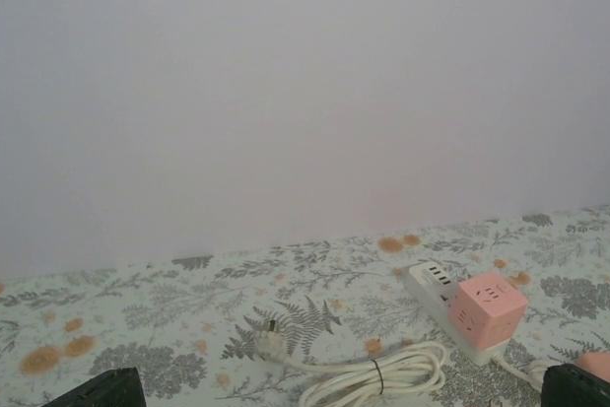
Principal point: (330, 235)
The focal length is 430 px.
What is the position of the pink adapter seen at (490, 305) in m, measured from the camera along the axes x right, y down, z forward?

(0.176, 0.077, 0.471)

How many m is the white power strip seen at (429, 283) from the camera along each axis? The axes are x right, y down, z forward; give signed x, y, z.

(0.134, 0.066, 0.585)

